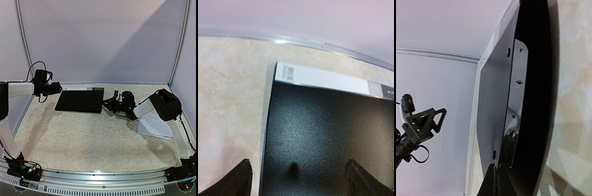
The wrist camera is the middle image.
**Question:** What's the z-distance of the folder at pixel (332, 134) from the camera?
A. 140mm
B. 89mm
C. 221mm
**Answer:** C.

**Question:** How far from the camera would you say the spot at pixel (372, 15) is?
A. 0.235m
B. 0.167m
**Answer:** A.

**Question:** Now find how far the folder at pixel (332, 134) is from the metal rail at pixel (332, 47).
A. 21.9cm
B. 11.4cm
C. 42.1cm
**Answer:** A.

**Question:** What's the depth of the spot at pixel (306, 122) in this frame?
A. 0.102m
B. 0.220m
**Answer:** B.

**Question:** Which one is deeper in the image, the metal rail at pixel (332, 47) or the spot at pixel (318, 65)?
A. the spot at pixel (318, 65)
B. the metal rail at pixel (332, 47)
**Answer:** B.

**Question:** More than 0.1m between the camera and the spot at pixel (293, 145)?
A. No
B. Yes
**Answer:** B.

